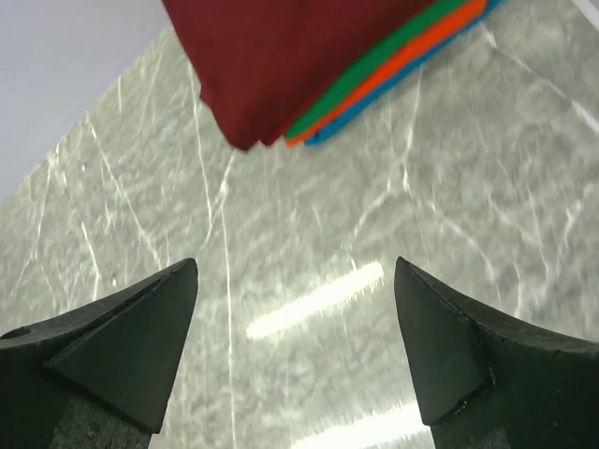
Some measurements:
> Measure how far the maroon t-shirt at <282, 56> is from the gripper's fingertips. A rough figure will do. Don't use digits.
Twenty-one centimetres
